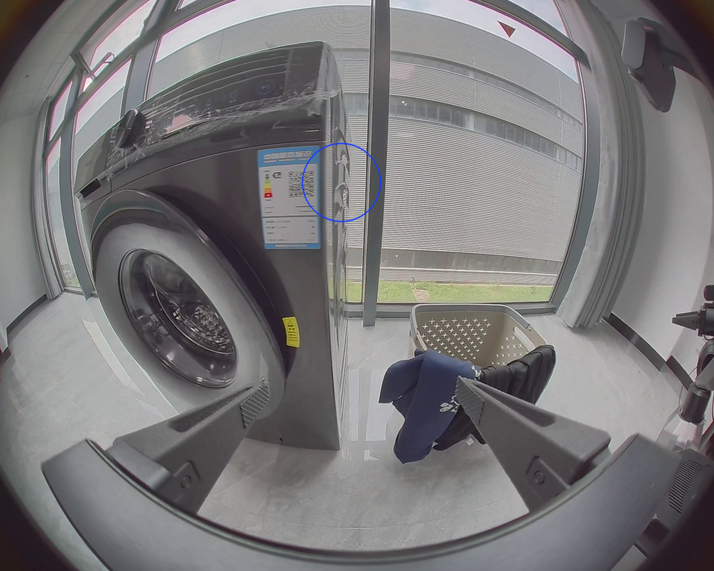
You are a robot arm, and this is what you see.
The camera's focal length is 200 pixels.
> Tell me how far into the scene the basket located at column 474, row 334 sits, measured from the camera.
0.641 meters
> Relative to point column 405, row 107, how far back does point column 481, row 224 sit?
0.255 meters
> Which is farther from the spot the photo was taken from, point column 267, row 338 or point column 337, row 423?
point column 337, row 423
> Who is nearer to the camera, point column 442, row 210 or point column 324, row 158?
point column 324, row 158
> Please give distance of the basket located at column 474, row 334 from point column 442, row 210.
0.650 meters
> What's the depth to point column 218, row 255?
0.181 meters
